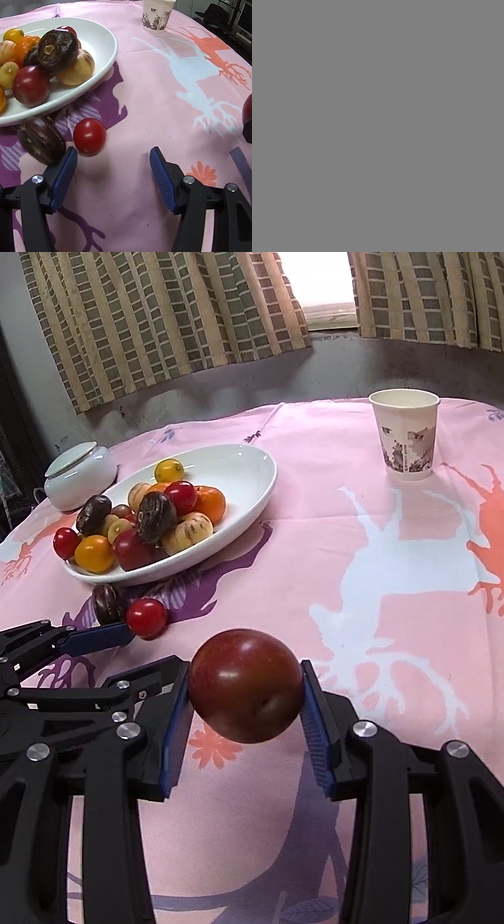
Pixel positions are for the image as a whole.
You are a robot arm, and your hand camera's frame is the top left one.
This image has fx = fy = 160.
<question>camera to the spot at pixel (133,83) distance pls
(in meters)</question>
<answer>around 0.187 meters</answer>
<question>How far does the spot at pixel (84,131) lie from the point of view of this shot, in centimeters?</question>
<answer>around 11.8 centimeters</answer>
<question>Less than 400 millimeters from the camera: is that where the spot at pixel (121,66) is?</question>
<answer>yes</answer>
